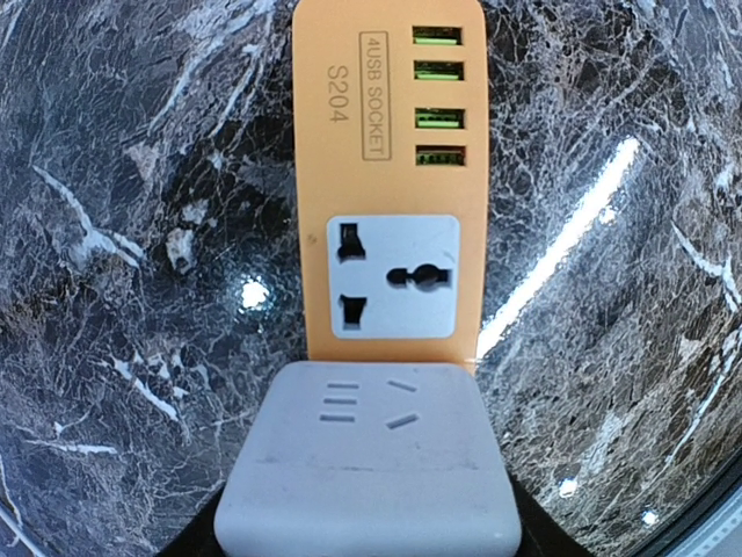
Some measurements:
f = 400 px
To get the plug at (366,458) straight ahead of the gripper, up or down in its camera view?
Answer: up
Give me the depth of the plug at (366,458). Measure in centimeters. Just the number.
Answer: 6.9
